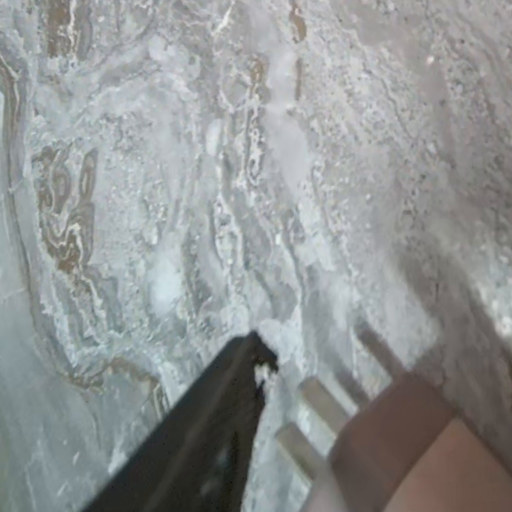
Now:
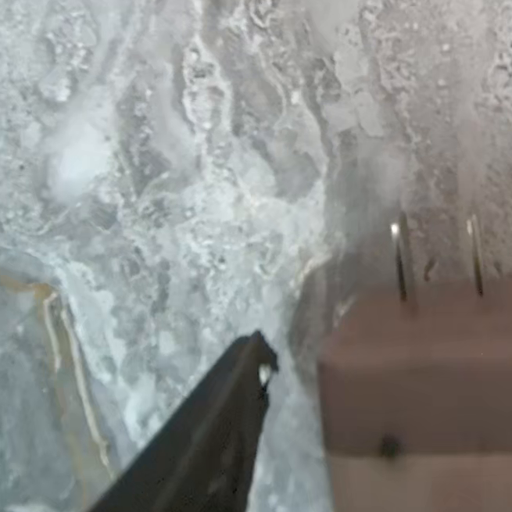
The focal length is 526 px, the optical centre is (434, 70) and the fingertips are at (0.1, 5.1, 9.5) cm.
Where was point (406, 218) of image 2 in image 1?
[355, 339]
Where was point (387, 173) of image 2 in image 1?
[339, 301]
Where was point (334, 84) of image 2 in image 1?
[300, 229]
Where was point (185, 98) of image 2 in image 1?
[217, 241]
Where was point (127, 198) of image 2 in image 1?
[190, 316]
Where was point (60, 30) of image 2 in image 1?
[150, 193]
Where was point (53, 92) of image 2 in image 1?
[149, 237]
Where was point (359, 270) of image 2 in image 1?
[327, 381]
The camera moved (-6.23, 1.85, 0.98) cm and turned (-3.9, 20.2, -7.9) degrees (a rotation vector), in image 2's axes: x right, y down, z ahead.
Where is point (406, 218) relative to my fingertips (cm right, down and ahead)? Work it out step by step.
In image 1: (355, 339)
Lens distortion: small
With the camera's turn undone = (355, 339) rotated by (3.9, -20.2, 7.9) degrees = (112, 300)
Disparity in x = 112 - 406 = -294 px
Pixels from centre = 112 - 434 = -322 px
Depth = (focal length * move right - pixels from centre * move ahead) / disparity = (526 * (-6.23) - (-322) * 0.98) / (-294) = (-3276.98 - (-315.56)) / (-294) = -2961.42 / (-294) = 10.1 cm
Right of the camera ≈ -0.5 cm
Down from the camera ≈ 2.6 cm
From the fingertips = (right, down, depth) - fingertips = (-0.5, 2.6, 10.1) - (0.1, 5.1, 9.5) = (-0.6, -2.5, 0.6) cm
Is that point where the fingertips would close? no
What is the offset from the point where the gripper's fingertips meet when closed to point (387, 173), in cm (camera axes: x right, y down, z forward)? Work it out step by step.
In image 1: (339, 301)
Lens distortion: small
With the camera's turn undone = (339, 301) rotated by (3.9, -20.2, 7.9) degrees = (97, 260)
Disparity in x = 97 - 387 = -290 px
Pixels from centre = 97 - 434 = -337 px
Depth = (focal length * move right - pixels from centre * move ahead) / disparity = (526 * (-6.23) - (-337) * 0.98) / (-290) = (-3276.98 - (-330.26)) / (-290) = -2946.72 / (-290) = 10.2 cm
Right of the camera = (x - centre x) * depth / focal length = (387 - 434) * 10.2 / 526 = -0.9 cm
Down from the camera = (y - centre y) * depth / focal length = (173 - 70) * 10.2 / 526 = 2.0 cm
From the fingertips = (right, down, depth) - fingertips = (-0.9, 2.0, 10.2) - (0.1, 5.1, 9.5) = (-1.0, -3.1, 0.7) cm
Is that point where the fingertips would close? no
